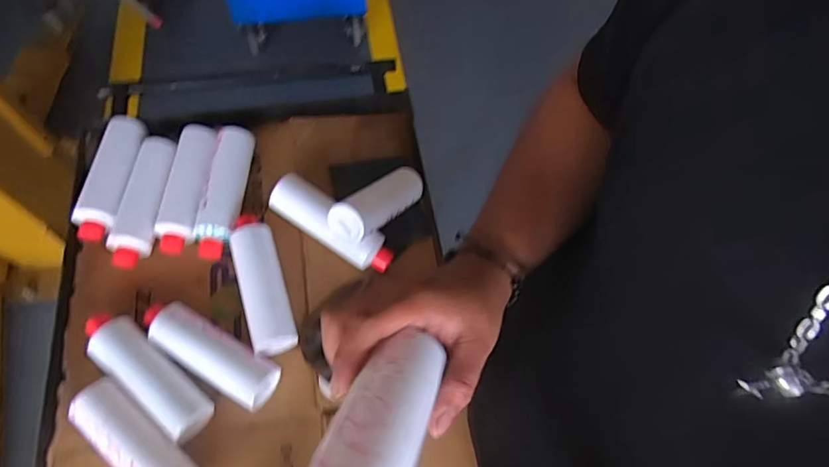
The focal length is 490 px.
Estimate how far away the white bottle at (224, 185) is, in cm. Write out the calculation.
Edges: (240, 127), (207, 260)
Actual size ≈ 18.0 cm
Apparent size = √((240 - 207)² + (260 - 127)²) = 137 px
Distance = focal length · actual size / apparent size = 490 · 18.0 / 137 = 64.4 cm
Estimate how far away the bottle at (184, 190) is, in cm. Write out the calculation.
Edges: (203, 126), (167, 254)
Actual size ≈ 17.3 cm
Apparent size = √((203 - 167)² + (254 - 126)²) = 133 px
Distance = focal length · actual size / apparent size = 490 · 17.3 / 133 = 63.7 cm
